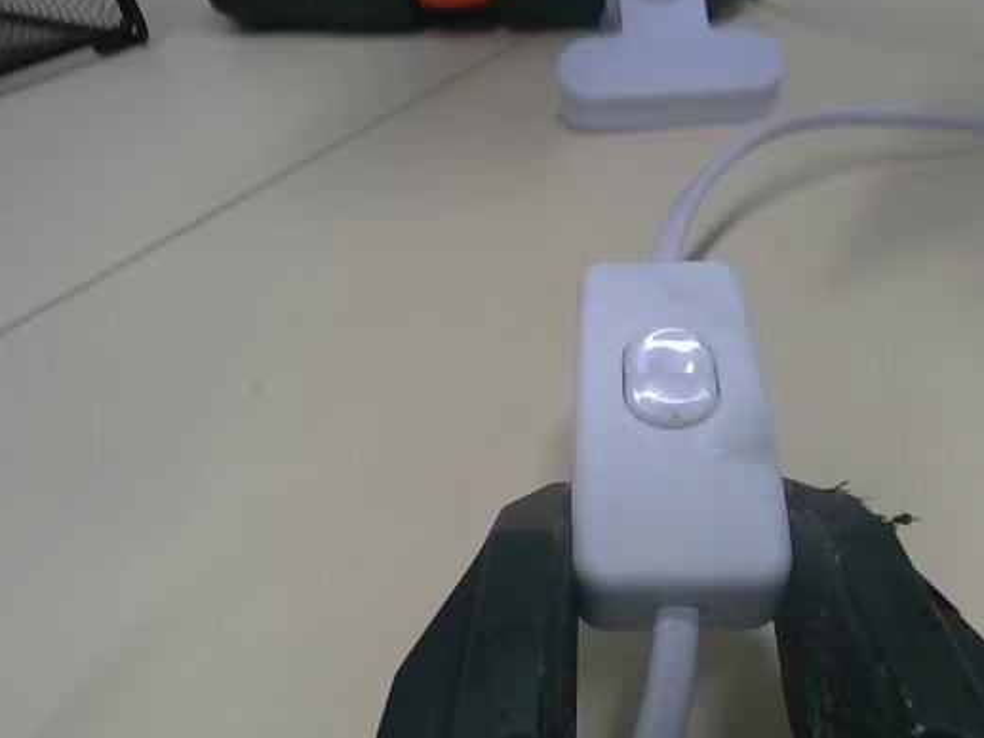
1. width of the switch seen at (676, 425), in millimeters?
23 mm.
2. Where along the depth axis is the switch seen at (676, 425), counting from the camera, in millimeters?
86 mm.
